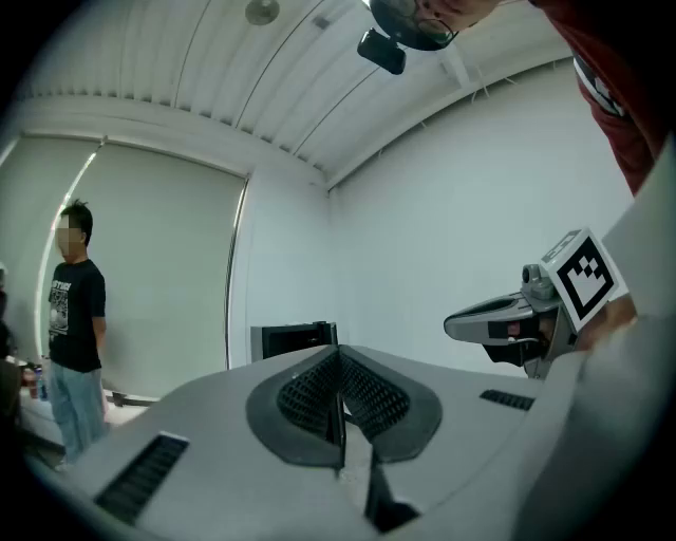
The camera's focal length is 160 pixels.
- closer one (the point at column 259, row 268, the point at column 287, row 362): The point at column 287, row 362.
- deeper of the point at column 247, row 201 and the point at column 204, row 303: The point at column 247, row 201.
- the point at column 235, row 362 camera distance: 35 in.
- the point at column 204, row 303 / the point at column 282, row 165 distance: 69 in.
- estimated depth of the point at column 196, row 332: 34 in.
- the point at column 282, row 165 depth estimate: 67 in.
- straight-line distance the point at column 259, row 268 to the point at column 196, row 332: 27 in.
